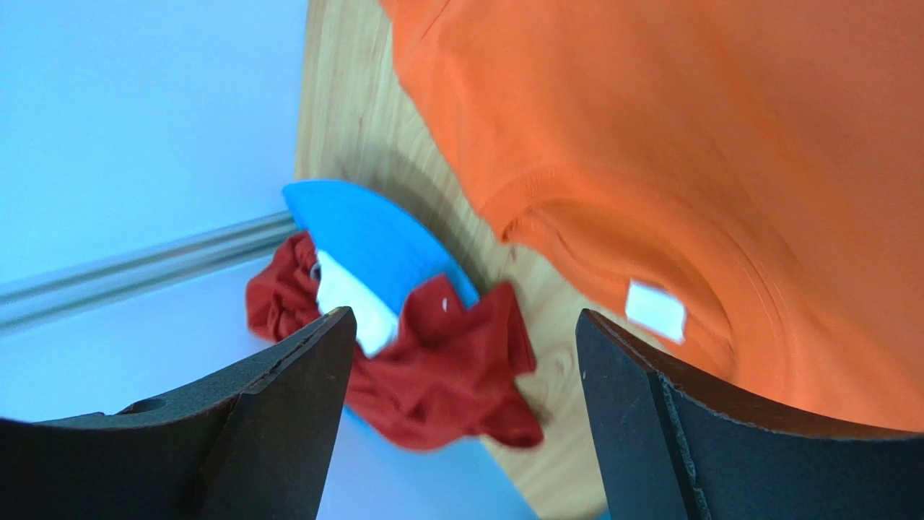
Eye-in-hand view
remaining TCP advance to the cloth at pixel (434, 394)? Use a full sentence.
Answer:
Along the gripper's pointing direction, the cloth at pixel (434, 394) lies ahead of the fingertips by 46 millimeters.
In this wrist-cam shot, is the white label at pixel (655, 309) right of the fingers? (Y/N)
Answer:
Y
Along the tool's pointing axis, how far past the tip is the orange t-shirt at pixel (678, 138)? Use a full sentence.
Answer:
Along where the gripper points, the separation between its tips and the orange t-shirt is 88 millimeters.
